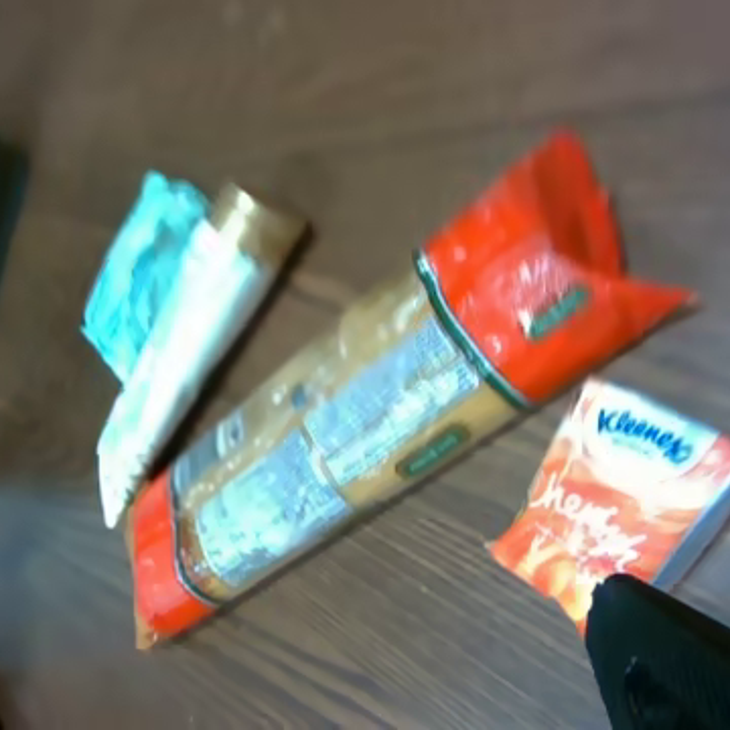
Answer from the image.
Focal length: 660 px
Input: Determine if the small orange packet located at (641,483) sits right or left of the spaghetti bag located at (512,311) in the picture.
(1) right (2) left
Output: (1)
Input: To get the spaghetti bag located at (512,311) onto the small orange packet located at (641,483), is the required image direction down or up?
(1) down (2) up
Output: (1)
Input: Would a 210 millimetres advance of the gripper push its fingertips past the spot where they're even with the spaghetti bag located at (512,311)?
(1) No (2) Yes
Output: (2)
Input: Would a 200 millimetres advance along the gripper axis move the fingertips beyond the level of the small orange packet located at (641,483)?
(1) No (2) Yes
Output: (2)
